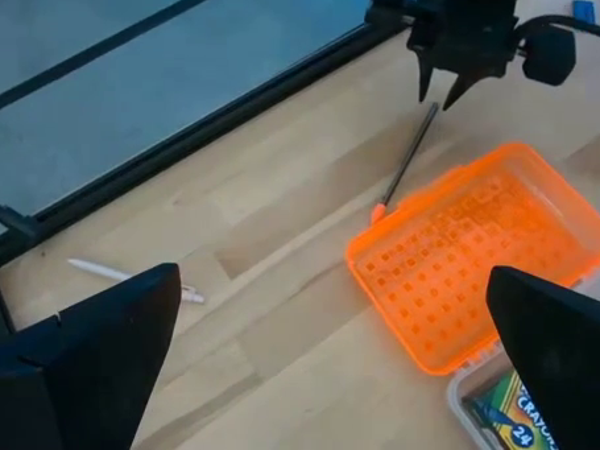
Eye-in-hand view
If the two vertical halves of the frame changed places, would the perforated lid be found to the right of the centre line?
Answer: No.
If the robot shifts sideways to the camera's left, does it go toward or away from the perforated lid?
Answer: Away from.
